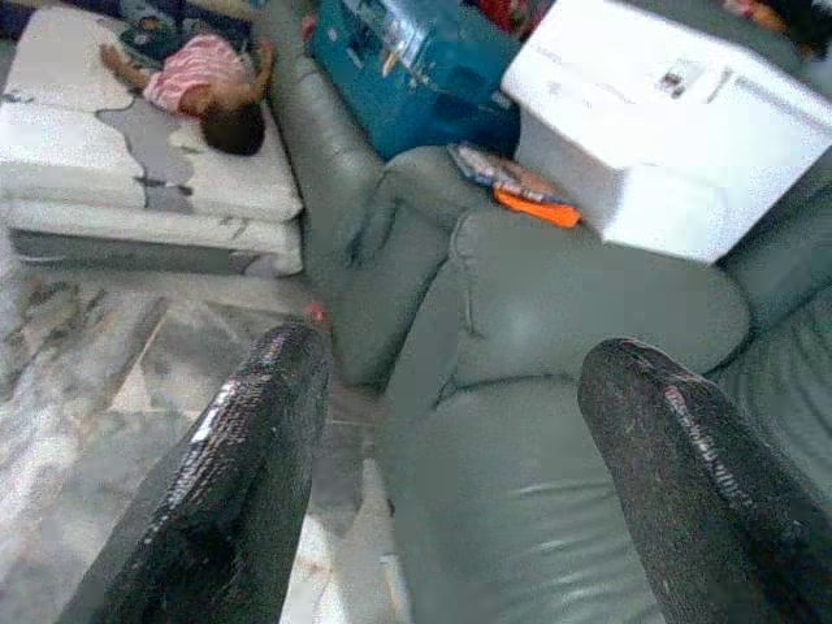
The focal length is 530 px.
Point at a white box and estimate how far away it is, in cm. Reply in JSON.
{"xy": [663, 124], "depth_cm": 67.0}
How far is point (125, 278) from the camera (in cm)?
108.0
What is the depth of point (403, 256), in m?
0.867
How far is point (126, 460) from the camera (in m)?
0.845
